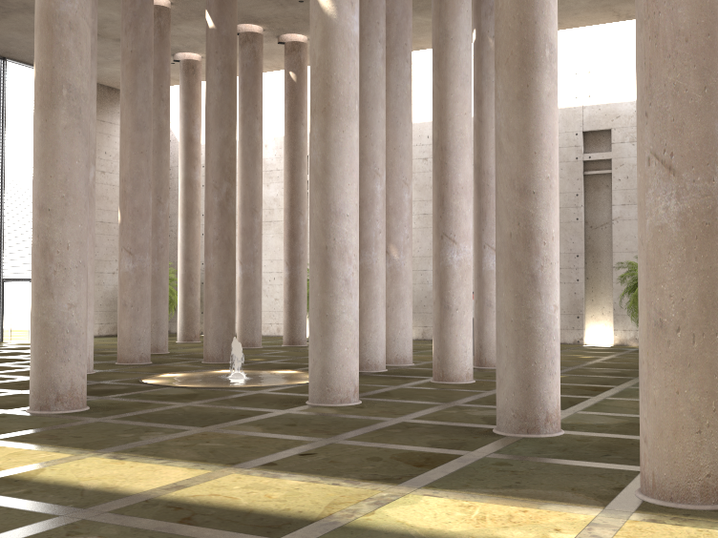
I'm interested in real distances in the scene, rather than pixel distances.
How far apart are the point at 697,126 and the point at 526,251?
12.0 feet

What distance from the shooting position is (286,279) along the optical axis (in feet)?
93.6

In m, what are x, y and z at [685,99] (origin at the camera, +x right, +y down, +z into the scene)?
(2.67, -1.39, 6.84)

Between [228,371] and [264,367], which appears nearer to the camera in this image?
[228,371]

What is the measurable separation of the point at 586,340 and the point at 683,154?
2289 centimetres

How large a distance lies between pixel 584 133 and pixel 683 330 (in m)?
23.5

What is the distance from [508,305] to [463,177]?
21.5 ft

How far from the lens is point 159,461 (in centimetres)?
885

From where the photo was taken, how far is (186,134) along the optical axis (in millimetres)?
30943

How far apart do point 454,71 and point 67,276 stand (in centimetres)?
831

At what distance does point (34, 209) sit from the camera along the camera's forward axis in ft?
41.7

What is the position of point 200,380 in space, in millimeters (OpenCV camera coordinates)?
(-3205, 2246, 17250)

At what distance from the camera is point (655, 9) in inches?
276

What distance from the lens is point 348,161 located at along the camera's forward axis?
13345 millimetres

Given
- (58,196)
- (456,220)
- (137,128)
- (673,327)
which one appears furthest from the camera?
(137,128)

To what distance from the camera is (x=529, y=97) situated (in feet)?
33.8

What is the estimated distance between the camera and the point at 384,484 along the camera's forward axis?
25.3ft

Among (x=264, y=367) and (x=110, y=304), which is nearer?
(x=264, y=367)

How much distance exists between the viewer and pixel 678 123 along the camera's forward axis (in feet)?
22.5

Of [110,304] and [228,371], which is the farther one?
[110,304]

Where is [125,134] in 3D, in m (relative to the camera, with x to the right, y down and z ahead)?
(-5.82, -3.37, 21.37)

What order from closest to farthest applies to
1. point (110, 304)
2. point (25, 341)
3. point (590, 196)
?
point (590, 196)
point (25, 341)
point (110, 304)

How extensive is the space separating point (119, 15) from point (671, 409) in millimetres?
24237
